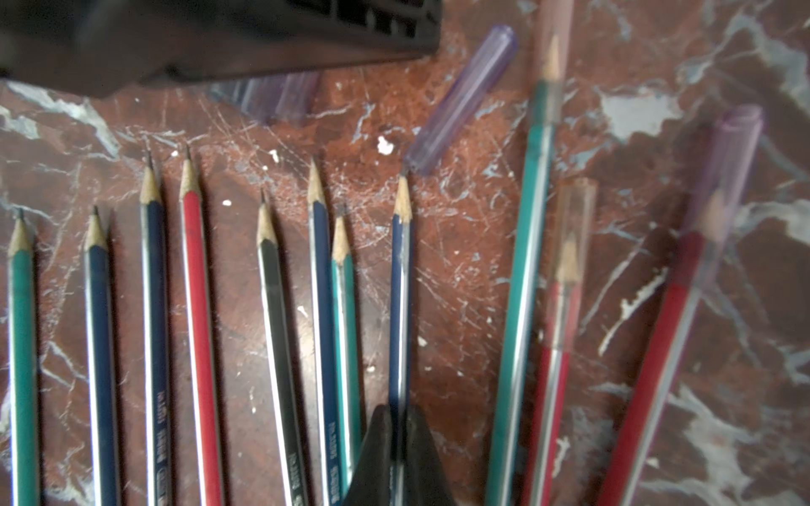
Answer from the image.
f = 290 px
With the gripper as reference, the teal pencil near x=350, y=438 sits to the left.
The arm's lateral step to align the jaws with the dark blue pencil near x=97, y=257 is 123 millimeters to the left.
